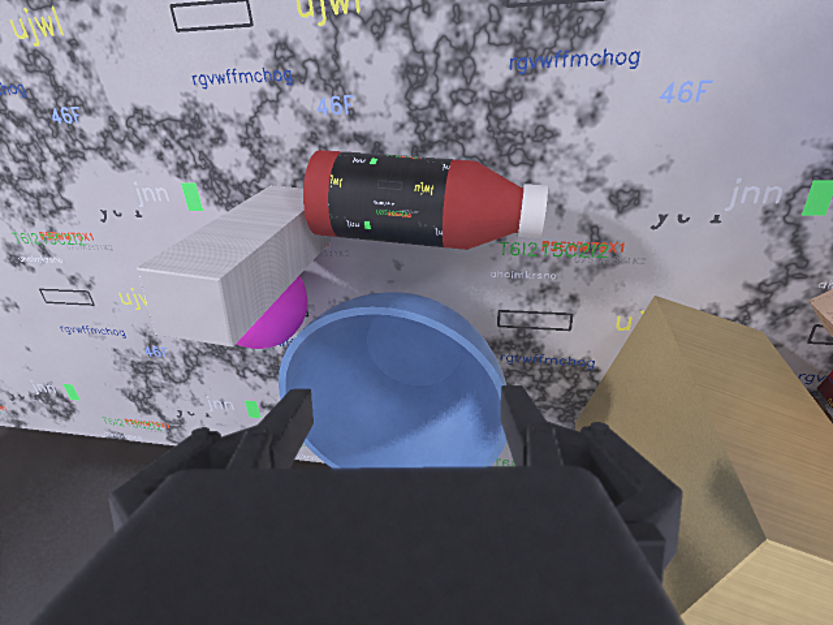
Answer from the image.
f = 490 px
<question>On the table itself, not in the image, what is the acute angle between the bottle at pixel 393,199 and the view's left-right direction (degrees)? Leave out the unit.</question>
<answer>1</answer>
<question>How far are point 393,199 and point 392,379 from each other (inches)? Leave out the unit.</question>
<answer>6.7</answer>
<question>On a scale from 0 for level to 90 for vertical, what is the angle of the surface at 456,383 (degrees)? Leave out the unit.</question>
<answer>51</answer>
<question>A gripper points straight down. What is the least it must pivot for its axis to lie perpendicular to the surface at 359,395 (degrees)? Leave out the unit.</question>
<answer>57</answer>
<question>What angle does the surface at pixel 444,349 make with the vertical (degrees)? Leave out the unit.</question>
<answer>90</answer>
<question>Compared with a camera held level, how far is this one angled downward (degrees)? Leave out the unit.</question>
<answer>58</answer>
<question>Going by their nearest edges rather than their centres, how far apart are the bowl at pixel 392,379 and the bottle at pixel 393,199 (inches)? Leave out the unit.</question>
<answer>1.2</answer>
